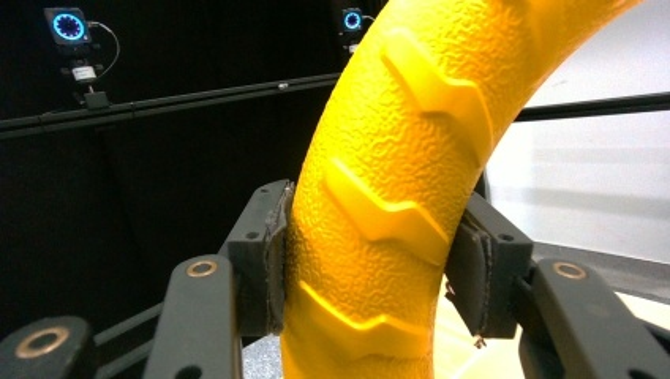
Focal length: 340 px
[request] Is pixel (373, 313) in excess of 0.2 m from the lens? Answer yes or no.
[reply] No.
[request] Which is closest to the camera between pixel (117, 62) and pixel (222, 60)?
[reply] Pixel (117, 62).
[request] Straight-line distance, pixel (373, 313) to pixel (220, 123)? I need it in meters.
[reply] 1.097 m.
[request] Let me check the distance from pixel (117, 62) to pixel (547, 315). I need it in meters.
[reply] 1.064 m.
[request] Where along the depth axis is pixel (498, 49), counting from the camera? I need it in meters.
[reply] 0.064 m.
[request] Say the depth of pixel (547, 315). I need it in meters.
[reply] 0.062 m.
